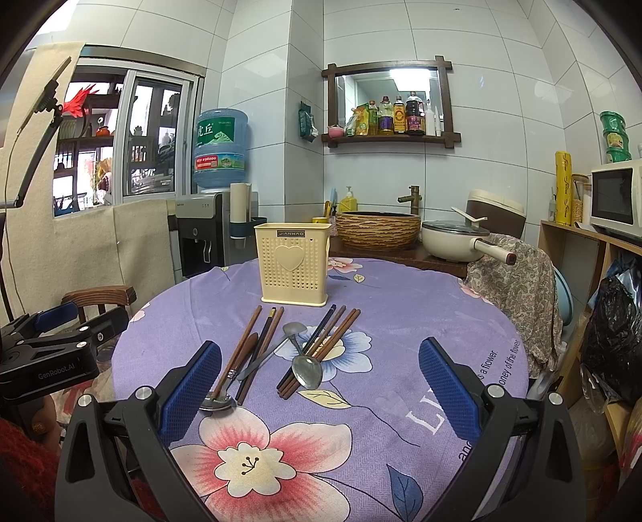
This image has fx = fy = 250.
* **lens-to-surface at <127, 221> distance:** 82.8 cm
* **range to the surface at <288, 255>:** 45.6 cm
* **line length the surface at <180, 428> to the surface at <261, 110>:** 129.9 cm
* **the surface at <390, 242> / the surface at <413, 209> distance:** 34.2 cm
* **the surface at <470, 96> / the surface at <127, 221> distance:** 180.9 cm
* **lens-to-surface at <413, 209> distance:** 114.2 cm
